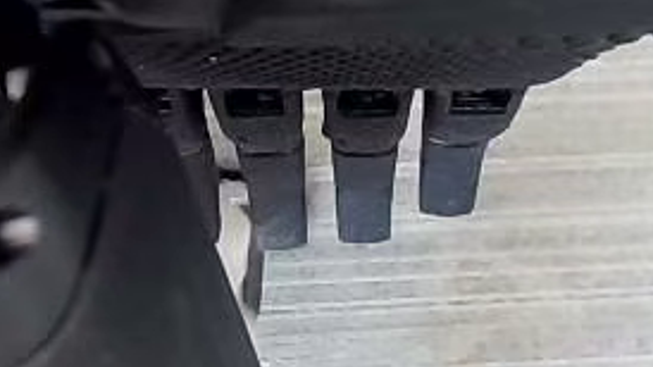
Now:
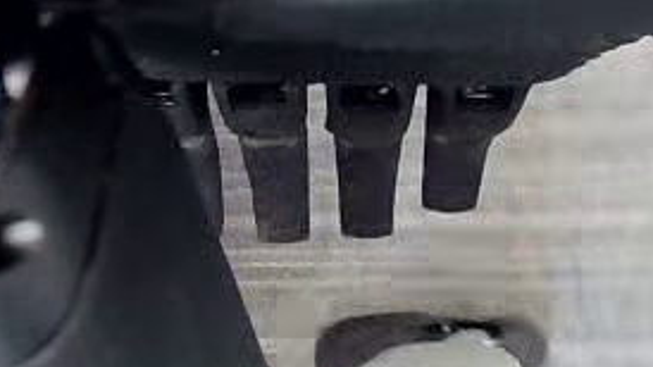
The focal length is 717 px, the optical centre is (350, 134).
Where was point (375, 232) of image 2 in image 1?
on the gripper
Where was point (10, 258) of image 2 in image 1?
on the gripper
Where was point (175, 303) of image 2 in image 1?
on the gripper
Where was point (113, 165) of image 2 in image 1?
on the gripper
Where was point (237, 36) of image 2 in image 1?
on the gripper
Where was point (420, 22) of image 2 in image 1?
on the gripper
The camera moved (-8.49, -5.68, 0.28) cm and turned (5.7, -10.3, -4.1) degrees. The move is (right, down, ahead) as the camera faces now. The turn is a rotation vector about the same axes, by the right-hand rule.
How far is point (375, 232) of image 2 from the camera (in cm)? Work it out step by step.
In image 1: it moves with the camera, so can't triangulate
Estimated depth: about 20.2 cm
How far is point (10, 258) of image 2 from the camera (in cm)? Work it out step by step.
In image 1: it moves with the camera, so can't triangulate
Estimated depth: about 5.0 cm
